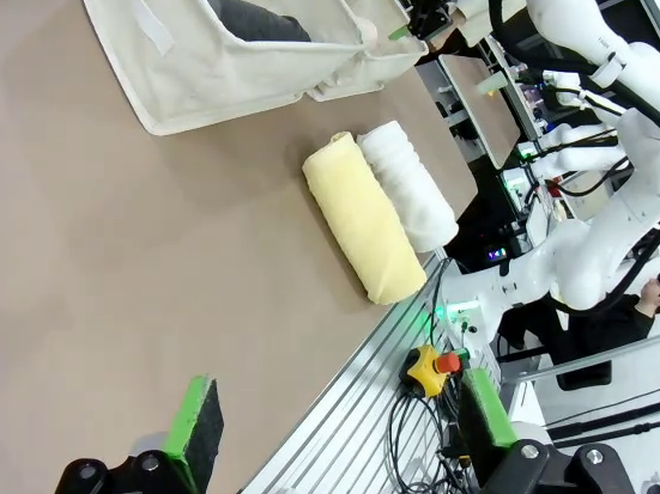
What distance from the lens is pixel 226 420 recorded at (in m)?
0.350

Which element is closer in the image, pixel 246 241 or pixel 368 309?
pixel 246 241

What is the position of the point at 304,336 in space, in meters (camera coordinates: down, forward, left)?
(0.096, 0.458, 0.027)

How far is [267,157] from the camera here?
1.675 ft

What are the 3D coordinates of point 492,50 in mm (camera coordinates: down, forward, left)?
(-1693, 3291, -1385)

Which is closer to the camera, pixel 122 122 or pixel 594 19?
pixel 122 122

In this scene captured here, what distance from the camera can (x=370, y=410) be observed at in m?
0.709

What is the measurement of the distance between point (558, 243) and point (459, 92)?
3.914 feet

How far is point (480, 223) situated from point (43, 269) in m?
2.054

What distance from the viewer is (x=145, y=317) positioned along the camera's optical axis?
328 millimetres

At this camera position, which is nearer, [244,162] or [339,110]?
[244,162]

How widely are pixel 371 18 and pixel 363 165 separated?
0.443m

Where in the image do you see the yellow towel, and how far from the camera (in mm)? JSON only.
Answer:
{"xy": [364, 214], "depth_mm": 518}

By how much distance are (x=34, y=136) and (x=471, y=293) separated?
3.086ft

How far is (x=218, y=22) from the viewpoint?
0.308 metres

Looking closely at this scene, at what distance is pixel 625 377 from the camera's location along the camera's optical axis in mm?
2397

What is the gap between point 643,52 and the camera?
46.1 centimetres

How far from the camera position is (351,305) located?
536 mm
